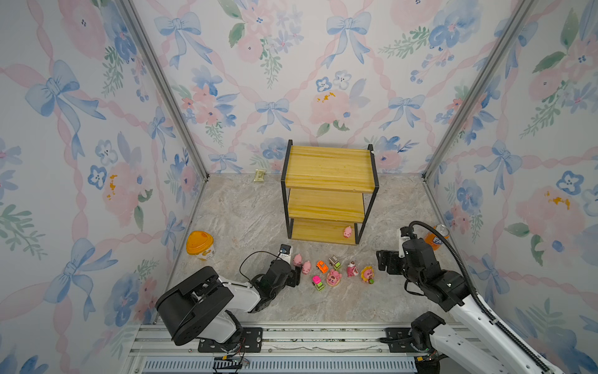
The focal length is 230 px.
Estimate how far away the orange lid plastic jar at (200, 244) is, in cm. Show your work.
Physical size ~ 11.0 cm
Edges: (200, 230), (200, 259)
Size in the image = 259 - 230 = 29 px
Distance from the camera = focal length * physical size / size in the image = 230 * 11.0 / 29 = 87.2 cm
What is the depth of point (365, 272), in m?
0.853
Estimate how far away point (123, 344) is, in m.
0.707
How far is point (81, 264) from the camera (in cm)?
56.2
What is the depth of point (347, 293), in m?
0.853
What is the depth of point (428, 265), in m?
0.572
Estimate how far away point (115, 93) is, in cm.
66.1
